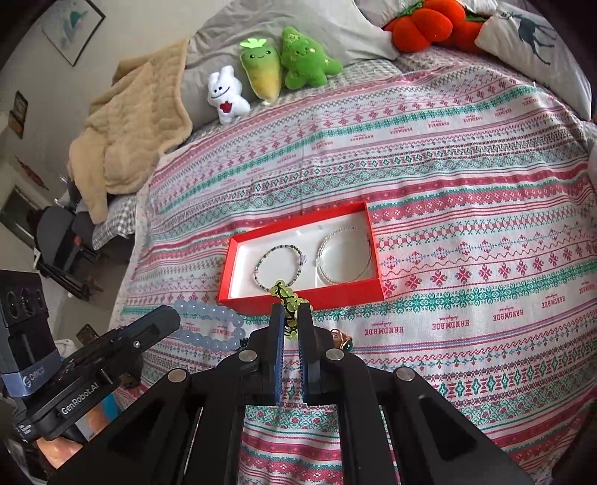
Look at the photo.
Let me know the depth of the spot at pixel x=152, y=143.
approximately 725 millimetres
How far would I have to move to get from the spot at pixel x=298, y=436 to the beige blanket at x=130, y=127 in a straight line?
approximately 1134 millimetres
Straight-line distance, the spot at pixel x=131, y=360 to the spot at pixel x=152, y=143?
approximately 925 millimetres
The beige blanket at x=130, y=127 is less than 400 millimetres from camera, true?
no
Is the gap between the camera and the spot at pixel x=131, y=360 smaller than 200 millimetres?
yes
